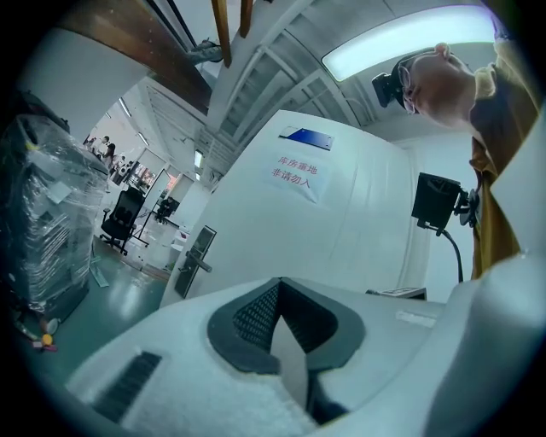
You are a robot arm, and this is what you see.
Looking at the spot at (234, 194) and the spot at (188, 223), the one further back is the spot at (188, 223).
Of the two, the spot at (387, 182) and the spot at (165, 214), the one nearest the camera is the spot at (387, 182).
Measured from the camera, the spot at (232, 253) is 475 mm away.
